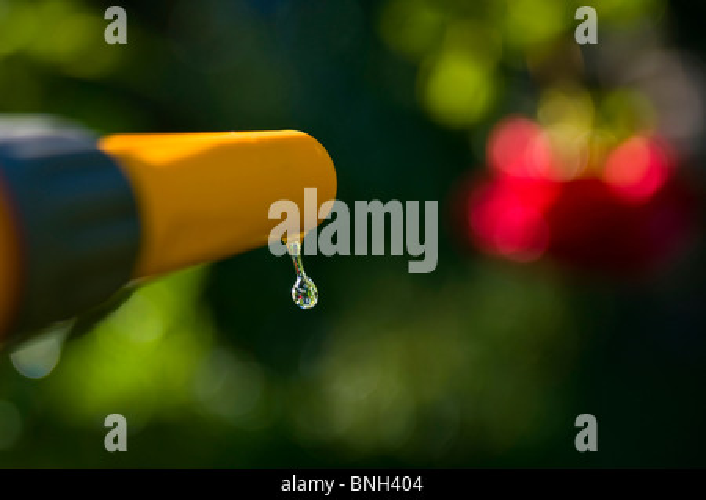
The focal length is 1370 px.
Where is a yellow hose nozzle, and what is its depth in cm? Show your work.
Position in the image: (215, 190)
Endpoints: (137, 202), (331, 165)
Size in the image = √((331 − 137)² + (202 − 165)²) = 197 px
Physical size ≈ 2.6 cm
Distance = focal length × physical size ÷ size in the image = 1370 × 2.6 ÷ 197 = 18.1 cm
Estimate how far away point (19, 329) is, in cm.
17.1
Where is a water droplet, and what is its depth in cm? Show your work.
Position in the image: (302, 281)
Endpoints: (292, 242), (308, 307)
Size in the image = √((308 − 292)² + (307 − 242)²) = 67 px
Physical size ≈ 1.3 cm
Distance = focal length × physical size ÷ size in the image = 1370 × 1.3 ÷ 67 = 26.6 cm
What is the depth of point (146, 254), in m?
0.179
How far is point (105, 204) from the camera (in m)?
0.175
